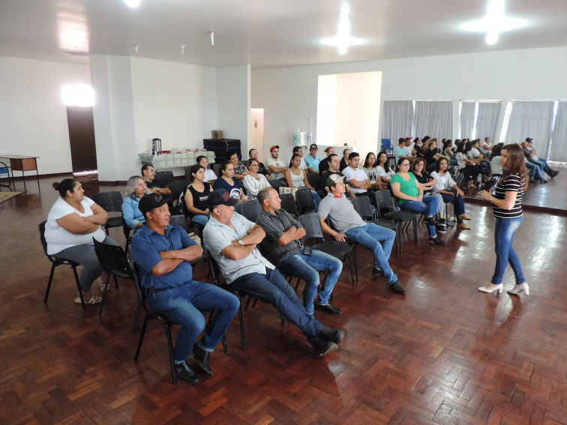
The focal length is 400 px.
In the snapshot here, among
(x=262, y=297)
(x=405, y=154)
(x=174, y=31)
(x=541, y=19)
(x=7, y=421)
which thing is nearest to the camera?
(x=7, y=421)

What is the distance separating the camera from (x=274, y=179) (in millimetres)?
6844

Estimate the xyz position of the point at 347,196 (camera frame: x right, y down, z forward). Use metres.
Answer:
(1.05, -0.26, 6.48)

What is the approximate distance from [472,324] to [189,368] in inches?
101

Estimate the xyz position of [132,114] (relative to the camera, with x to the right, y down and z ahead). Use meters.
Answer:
(-4.19, -2.72, 10.95)

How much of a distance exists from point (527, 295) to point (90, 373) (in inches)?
169

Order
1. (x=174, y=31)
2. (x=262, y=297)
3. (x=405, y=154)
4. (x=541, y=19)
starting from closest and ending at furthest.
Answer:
(x=262, y=297), (x=541, y=19), (x=174, y=31), (x=405, y=154)

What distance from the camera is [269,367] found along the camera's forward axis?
2996mm

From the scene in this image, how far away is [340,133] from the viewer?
15.5m

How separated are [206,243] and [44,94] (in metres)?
11.7

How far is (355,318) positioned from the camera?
3742 millimetres

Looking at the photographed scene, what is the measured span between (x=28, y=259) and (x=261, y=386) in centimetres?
398

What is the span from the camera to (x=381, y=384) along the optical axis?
281cm

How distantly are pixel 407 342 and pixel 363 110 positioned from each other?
12747mm

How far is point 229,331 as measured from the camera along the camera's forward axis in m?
3.50

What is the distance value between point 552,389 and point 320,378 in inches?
64.2

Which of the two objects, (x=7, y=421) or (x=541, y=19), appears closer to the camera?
(x=7, y=421)

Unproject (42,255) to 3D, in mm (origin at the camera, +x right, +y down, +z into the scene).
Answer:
(-3217, 580, 5273)

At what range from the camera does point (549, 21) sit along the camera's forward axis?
6.49 metres

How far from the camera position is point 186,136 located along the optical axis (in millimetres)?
12641

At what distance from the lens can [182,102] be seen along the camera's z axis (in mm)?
12375

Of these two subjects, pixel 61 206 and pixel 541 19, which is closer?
pixel 61 206

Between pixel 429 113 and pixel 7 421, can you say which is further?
pixel 429 113
